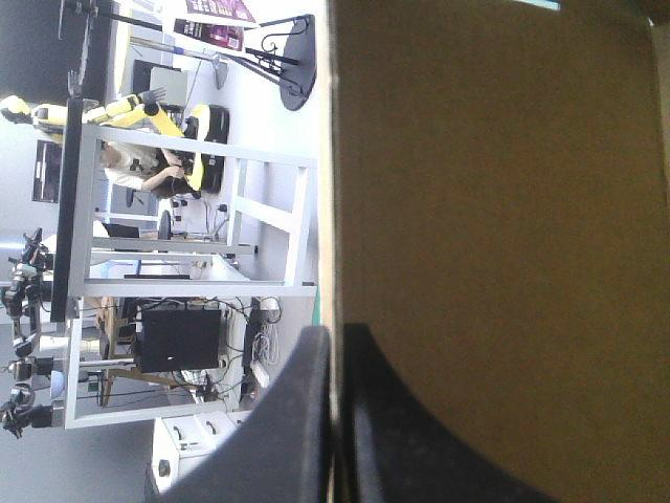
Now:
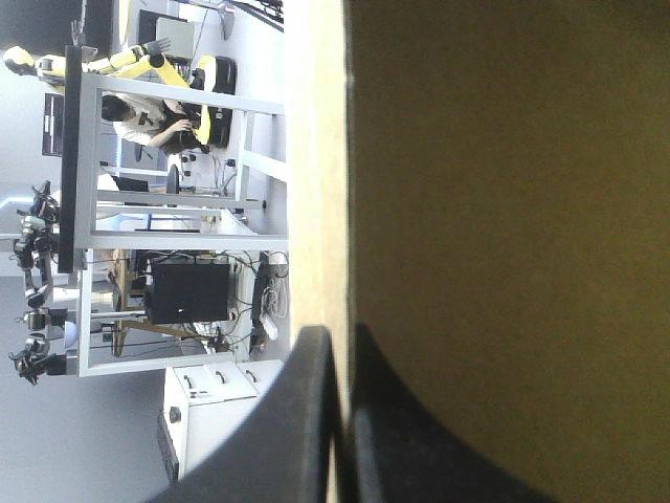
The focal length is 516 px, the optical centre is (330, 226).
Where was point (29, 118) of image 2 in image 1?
[21, 165]
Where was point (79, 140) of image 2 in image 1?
[76, 190]
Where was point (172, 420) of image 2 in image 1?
[161, 474]
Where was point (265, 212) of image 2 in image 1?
[257, 257]
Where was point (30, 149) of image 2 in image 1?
[21, 195]
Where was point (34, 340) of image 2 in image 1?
[19, 390]
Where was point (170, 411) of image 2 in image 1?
[159, 464]
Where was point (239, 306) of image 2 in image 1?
[230, 353]
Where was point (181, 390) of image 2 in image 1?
[171, 442]
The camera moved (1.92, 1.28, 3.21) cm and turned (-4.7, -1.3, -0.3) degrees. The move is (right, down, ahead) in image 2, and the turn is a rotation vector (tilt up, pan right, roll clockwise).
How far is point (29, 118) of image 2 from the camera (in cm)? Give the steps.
Match in image 1: (21, 165)
Lens distortion: small
With the camera's turn undone = (21, 165) rotated by (4.7, 1.3, 0.3) degrees = (33, 121)
Shift in x = 33 - 29 = 4 px, too small to triangulate
Depth by eye ~ 443.2 cm
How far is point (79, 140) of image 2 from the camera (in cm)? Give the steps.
Match in image 1: (76, 190)
Lens distortion: small
With the camera's turn undone = (76, 190) rotated by (4.7, 1.3, 0.3) degrees = (88, 146)
Shift in x = 88 - 79 = 9 px, too small to triangulate
Depth by eye ~ 186.1 cm
